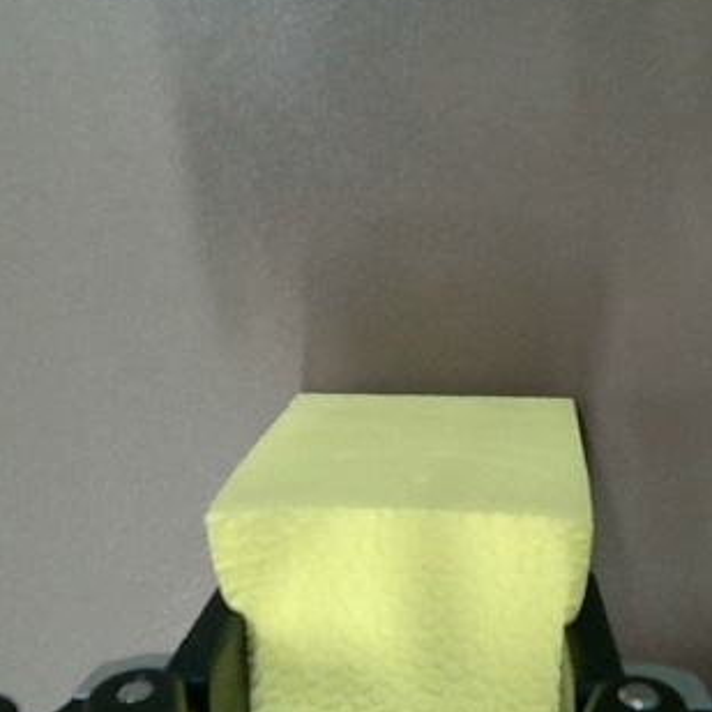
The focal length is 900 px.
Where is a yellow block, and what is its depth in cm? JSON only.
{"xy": [399, 538], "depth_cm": 13.9}
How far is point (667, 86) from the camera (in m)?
0.186
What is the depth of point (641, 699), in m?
0.115
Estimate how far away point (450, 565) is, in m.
0.139
